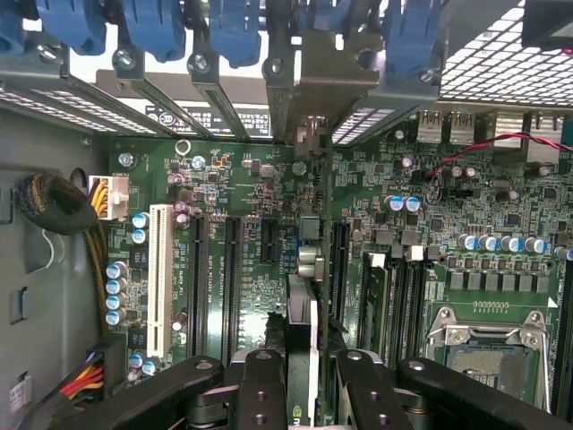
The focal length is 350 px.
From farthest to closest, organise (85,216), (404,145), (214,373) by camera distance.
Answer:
(404,145) > (85,216) > (214,373)

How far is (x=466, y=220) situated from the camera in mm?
208

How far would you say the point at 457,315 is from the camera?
211 millimetres

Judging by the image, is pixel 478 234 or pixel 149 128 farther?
pixel 478 234

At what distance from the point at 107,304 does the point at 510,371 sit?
244 millimetres

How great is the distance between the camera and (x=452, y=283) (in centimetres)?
21.0

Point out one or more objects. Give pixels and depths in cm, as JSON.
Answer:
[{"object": "motherboard", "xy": [243, 269], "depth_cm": 20.8}, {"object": "gpu", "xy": [302, 336], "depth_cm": 12.1}, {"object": "perforated metal grille", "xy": [501, 62], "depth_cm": 11.9}]

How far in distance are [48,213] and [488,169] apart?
0.227 m

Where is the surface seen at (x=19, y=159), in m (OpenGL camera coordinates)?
(-0.110, 0.024, -0.143)

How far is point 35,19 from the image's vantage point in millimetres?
89

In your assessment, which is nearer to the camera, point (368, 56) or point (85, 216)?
point (368, 56)

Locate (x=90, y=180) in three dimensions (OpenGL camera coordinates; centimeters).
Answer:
(-10.1, 2.0, -18.1)

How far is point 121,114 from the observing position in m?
0.145

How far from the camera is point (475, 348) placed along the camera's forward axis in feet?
0.696

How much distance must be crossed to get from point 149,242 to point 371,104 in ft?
0.470

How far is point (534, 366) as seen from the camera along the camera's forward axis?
0.701 feet

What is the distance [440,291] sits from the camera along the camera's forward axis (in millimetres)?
210

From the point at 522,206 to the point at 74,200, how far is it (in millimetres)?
244
